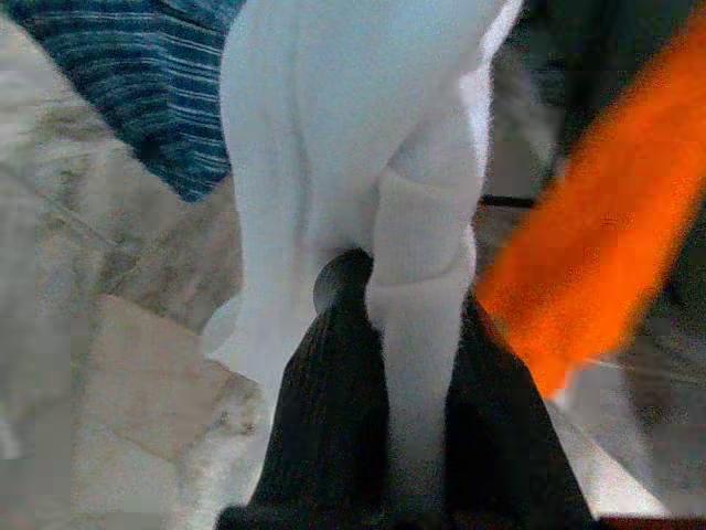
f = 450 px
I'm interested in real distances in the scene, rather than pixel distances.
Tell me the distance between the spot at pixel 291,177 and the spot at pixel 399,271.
about 3.9 centimetres
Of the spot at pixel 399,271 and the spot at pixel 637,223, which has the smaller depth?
the spot at pixel 399,271
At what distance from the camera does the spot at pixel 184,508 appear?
about 64.0 centimetres
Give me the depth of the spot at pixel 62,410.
about 74.3 centimetres
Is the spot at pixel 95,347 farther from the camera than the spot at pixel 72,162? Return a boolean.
false
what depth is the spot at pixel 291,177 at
about 9.0 centimetres
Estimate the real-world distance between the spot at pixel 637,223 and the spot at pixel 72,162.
about 114.4 centimetres
